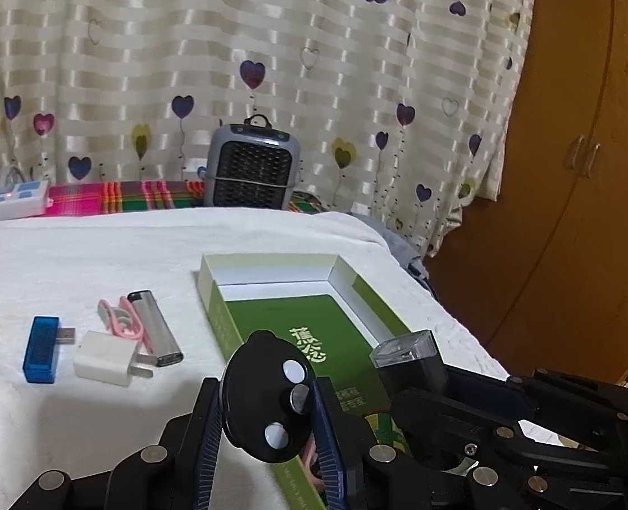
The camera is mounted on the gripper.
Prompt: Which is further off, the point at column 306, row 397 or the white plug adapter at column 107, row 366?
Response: white plug adapter at column 107, row 366

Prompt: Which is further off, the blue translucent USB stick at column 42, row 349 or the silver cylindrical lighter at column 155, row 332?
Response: silver cylindrical lighter

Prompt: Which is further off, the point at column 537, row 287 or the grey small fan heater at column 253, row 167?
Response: point at column 537, row 287

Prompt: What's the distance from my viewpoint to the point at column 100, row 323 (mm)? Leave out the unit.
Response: 225

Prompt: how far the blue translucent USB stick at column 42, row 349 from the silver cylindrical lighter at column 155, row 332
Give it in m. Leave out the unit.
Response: 0.086

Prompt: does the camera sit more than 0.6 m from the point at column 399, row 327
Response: no

